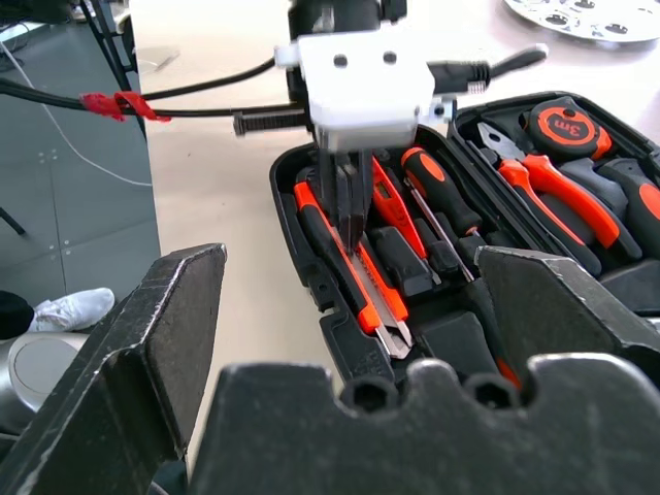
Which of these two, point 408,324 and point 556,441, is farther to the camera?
point 408,324

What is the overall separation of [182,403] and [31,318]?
123.8 centimetres

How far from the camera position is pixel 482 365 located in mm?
214

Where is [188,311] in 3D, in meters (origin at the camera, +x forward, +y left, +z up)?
(0.075, 0.025, -0.012)

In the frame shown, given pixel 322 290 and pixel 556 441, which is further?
pixel 322 290

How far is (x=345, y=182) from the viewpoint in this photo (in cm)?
22.7

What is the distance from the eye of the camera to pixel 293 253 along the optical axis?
24.9 cm

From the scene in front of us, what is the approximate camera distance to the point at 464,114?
32.9 centimetres

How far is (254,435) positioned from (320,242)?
21.2 centimetres

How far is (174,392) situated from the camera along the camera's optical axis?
67mm

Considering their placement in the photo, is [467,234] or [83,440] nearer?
[83,440]

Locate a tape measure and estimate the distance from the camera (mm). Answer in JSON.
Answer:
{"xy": [561, 123], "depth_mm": 324}

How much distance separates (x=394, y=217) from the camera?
27.6 cm

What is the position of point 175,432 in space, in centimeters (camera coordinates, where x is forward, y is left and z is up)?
(6.8, 2.5, -3.1)

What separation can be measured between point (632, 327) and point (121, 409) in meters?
0.078

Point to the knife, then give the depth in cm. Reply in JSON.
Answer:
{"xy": [375, 300], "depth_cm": 24.3}

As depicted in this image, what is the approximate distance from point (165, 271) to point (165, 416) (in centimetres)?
2.5

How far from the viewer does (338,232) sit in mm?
253

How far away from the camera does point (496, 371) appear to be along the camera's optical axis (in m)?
0.212
